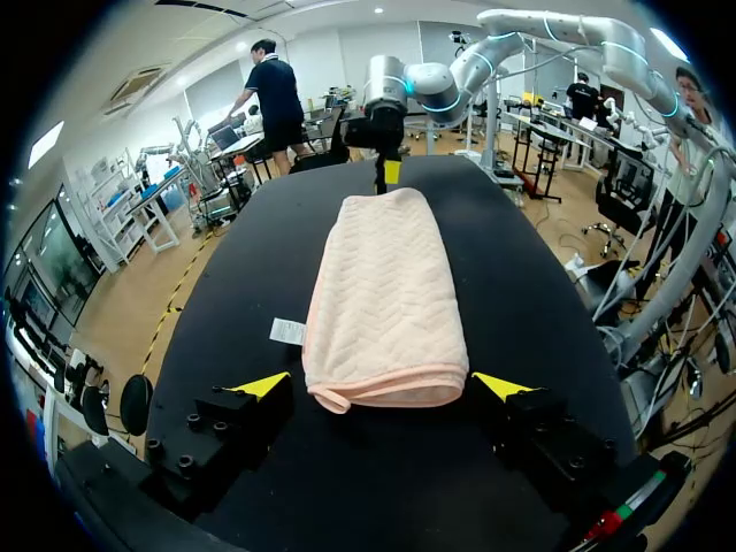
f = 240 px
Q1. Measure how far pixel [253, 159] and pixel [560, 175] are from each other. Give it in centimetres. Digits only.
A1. 365

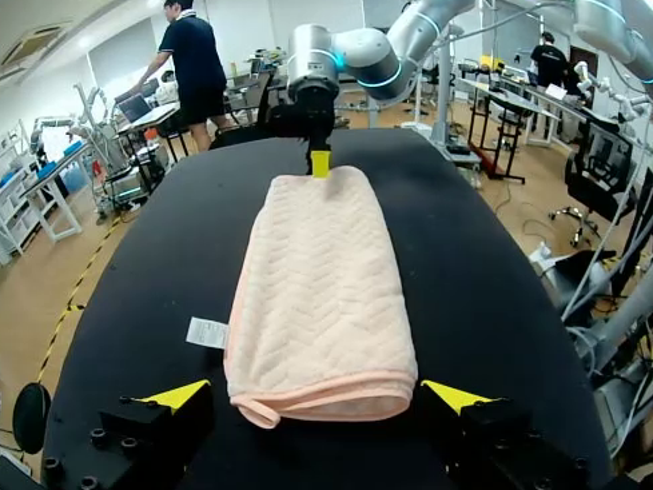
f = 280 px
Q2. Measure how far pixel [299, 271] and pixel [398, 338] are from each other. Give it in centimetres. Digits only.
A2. 12

